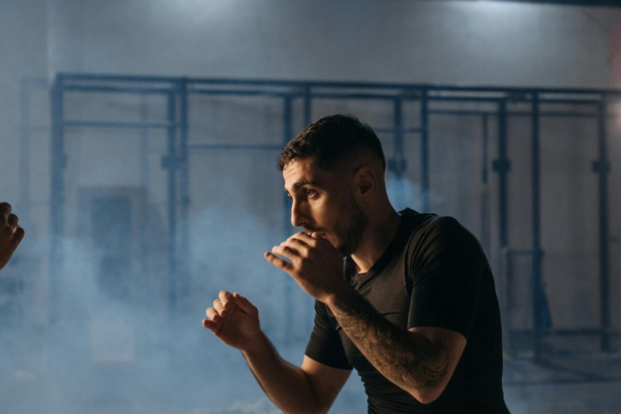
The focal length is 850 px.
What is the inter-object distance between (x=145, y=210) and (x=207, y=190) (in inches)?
23.2

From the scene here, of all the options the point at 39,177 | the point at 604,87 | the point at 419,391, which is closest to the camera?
the point at 419,391

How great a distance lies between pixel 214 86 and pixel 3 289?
261 cm

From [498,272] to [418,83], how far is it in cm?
202

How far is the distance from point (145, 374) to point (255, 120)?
260 cm

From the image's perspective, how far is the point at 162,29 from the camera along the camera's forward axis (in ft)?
26.1

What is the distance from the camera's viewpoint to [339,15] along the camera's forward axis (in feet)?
27.3

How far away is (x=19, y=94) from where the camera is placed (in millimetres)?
7477

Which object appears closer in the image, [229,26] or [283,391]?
[283,391]

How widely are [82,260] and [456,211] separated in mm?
3637

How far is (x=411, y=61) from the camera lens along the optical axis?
8.46m

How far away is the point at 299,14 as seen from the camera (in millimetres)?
8210

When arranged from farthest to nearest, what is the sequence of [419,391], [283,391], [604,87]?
[604,87] > [283,391] > [419,391]

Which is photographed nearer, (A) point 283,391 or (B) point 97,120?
(A) point 283,391

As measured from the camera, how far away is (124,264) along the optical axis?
750 centimetres

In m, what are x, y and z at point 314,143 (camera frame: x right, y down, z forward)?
(0.01, -0.13, 1.67)

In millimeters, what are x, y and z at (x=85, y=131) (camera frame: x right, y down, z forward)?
(-2025, -683, 7695)

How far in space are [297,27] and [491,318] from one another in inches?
271

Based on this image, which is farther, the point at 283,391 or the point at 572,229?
the point at 572,229

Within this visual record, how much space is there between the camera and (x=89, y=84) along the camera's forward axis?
7474mm

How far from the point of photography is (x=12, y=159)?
24.5ft

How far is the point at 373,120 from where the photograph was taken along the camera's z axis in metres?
8.34

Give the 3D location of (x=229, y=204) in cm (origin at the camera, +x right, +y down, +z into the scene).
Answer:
(-75, -3, 790)
